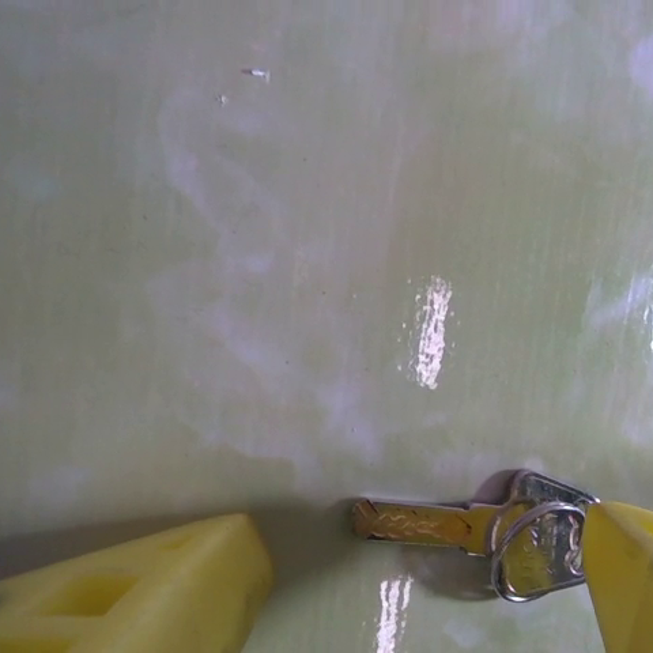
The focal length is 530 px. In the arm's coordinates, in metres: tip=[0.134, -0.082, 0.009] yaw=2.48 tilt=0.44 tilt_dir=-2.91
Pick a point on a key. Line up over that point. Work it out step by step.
Key: pixel (433, 523)
Going straight down, the gripper lands at: (405, 523)
Gap right in the picture ≈ 0.006 m
Gap up in the picture ≈ -0.001 m
Picture right, in the arm's axes = (cos(yaw), sin(yaw)) = (cos(2.48), sin(2.48)) = (-0.789, 0.614)
Picture up, in the arm's axes = (-sin(yaw), cos(yaw)) = (-0.614, -0.789)
Move = gap right × picture right + gap up × picture up = 0.006 × (-0.789, 0.614) + (-0.001) × (-0.614, -0.789) = (-0.004, 0.004) m
Goal = tip + move = (0.134, -0.082) + (-0.004, 0.004) = (0.130, -0.078) m
Length of the move = √((-0.004)² + 0.004²) = 0.006 m
Lined up to begin with (within 0.02 m)? 0.006 < 0.02, so yes
